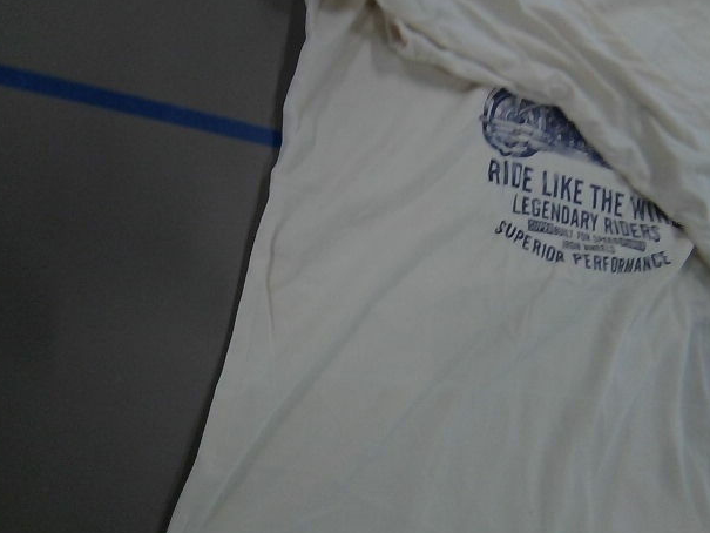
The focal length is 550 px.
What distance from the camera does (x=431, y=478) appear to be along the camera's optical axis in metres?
0.29

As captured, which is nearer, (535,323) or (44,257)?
(44,257)

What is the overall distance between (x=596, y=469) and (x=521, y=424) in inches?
2.32

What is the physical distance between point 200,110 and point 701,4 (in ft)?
1.30

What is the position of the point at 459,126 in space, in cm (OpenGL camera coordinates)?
(6.3, 8.5, -33.1)

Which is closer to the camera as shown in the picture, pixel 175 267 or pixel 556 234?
pixel 175 267

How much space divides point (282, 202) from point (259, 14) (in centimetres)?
10.5

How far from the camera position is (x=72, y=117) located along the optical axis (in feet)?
0.86

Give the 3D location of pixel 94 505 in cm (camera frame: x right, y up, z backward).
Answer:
(-11.6, -10.7, -24.3)

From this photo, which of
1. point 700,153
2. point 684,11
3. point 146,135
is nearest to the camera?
point 146,135

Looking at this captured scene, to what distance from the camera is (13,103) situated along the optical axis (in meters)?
0.25

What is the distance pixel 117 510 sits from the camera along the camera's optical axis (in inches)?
9.68

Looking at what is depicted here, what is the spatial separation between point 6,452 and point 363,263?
0.19 metres

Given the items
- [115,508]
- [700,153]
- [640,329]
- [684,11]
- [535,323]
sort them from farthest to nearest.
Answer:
[684,11] → [700,153] → [640,329] → [535,323] → [115,508]

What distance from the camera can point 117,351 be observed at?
0.835 ft

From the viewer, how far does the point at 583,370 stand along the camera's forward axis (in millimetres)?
335

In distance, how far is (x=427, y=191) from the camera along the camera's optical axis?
12.49 inches

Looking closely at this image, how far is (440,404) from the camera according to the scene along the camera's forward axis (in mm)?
301

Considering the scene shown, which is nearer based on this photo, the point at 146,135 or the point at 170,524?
the point at 170,524

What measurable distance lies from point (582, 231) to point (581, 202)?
0.02 meters

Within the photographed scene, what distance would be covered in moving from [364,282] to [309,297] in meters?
0.03

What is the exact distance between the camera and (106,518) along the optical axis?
24.4 cm

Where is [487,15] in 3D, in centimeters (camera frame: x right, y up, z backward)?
(8.5, 16.0, -34.9)
